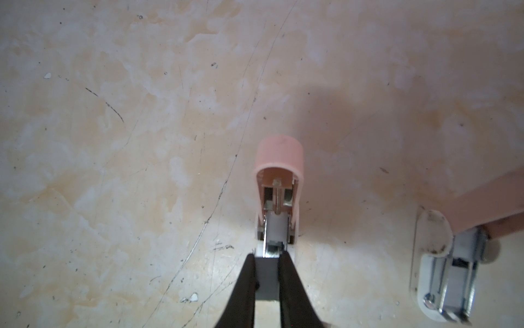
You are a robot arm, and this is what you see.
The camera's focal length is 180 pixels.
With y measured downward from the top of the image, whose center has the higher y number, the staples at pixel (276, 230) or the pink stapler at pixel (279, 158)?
the staples
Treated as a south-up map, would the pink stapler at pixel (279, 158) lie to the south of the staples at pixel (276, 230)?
yes
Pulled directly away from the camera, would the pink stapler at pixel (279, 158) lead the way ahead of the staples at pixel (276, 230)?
no
